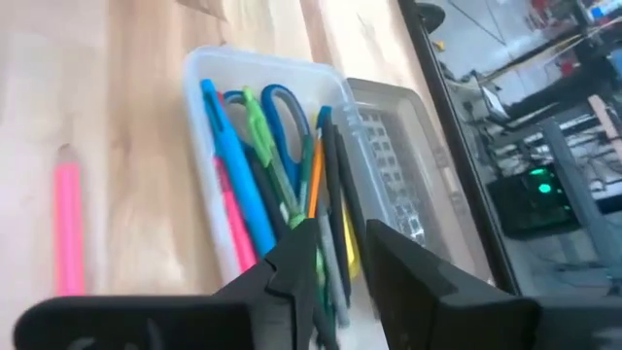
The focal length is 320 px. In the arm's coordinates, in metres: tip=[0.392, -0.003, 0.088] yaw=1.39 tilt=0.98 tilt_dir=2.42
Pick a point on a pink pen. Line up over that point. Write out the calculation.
Pink pen: at (245, 252)
Going straight down, the gripper lands at: (220, 268)
Gap right in the image ≈ 0.009 m
Gap up in the image ≈ 0.009 m
Image right, in the arm's axes = (cos(yaw), sin(yaw)) = (cos(1.39), sin(1.39)) = (0.180, 0.984)
Image up, in the arm's axes = (-sin(yaw), cos(yaw)) = (-0.984, 0.180)
Move = gap right * image right + gap up * image up = 0.009 * (0.180, 0.984) + 0.009 * (-0.984, 0.180) = (-0.007, 0.010) m
Target = tip + move = (0.392, -0.003) + (-0.007, 0.010) = (0.385, 0.007) m
Length of the move = sqrt((-0.007)^2 + 0.010^2) = 0.012 m
Lined up to begin with (within 0.02 m)? 0.012 < 0.02, so yes
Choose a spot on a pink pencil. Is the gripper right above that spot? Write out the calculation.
Pink pencil: at (68, 193)
Going straight down, the gripper lands at: (220, 268)
Gap right in the image ≈ -0.081 m
Gap up in the image ≈ 0.027 m
Image right, in the arm's axes = (cos(yaw), sin(yaw)) = (cos(1.39), sin(1.39)) = (0.180, 0.984)
Image up, in the arm's axes = (-sin(yaw), cos(yaw)) = (-0.984, 0.180)
Move = gap right * image right + gap up * image up = -0.081 * (0.180, 0.984) + 0.027 * (-0.984, 0.180) = (-0.041, -0.075) m
Target = tip + move = (0.392, -0.003) + (-0.041, -0.075) = (0.351, -0.078) m
Length of the move = sqrt((-0.041)^2 + (-0.075)^2) = 0.085 m
Lined up (within 0.02 m)? 0.085 >= 0.02, so no
